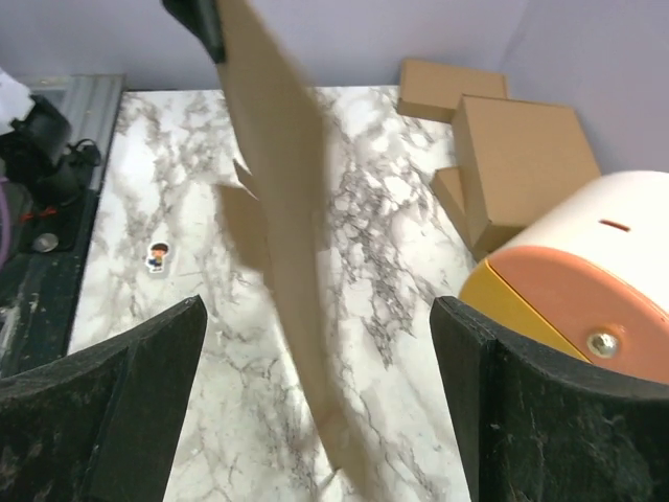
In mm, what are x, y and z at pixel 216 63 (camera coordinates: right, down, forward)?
(-72, -114, 246)

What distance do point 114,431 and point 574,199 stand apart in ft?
1.450

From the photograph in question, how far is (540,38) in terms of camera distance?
72.8 cm

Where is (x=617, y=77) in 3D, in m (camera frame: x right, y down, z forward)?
(0.397, -0.247, 0.575)

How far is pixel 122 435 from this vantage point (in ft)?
0.295

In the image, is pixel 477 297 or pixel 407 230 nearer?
pixel 477 297

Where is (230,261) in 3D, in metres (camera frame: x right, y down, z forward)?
(-0.146, 0.012, 0.566)

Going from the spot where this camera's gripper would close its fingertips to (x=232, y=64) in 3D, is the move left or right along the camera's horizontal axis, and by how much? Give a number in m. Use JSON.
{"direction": "left", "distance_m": 0.052}

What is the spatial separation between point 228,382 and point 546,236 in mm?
370

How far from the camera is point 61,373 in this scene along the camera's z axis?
80 millimetres

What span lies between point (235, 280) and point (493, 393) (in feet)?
1.600

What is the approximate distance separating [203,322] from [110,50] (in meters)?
0.781

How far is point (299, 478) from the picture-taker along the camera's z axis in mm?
431

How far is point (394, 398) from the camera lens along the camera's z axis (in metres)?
0.482

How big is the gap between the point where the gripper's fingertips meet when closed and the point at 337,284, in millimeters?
410

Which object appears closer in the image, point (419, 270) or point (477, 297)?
point (477, 297)

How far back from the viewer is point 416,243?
23.86 inches

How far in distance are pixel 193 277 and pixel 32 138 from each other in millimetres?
247

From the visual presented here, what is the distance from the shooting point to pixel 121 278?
1.772 feet

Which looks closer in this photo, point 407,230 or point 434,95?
point 407,230

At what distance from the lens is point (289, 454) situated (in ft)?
1.451

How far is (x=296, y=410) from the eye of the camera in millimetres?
468

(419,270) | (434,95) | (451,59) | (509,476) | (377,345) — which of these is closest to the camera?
(509,476)

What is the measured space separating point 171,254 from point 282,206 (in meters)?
0.411

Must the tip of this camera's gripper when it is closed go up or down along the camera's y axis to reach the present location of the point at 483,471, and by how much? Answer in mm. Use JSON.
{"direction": "down", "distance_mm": 36}

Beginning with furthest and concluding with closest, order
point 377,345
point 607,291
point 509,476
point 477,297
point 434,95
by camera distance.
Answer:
point 434,95, point 377,345, point 477,297, point 607,291, point 509,476

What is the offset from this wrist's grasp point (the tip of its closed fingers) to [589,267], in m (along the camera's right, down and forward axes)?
(0.195, -0.008, 0.154)
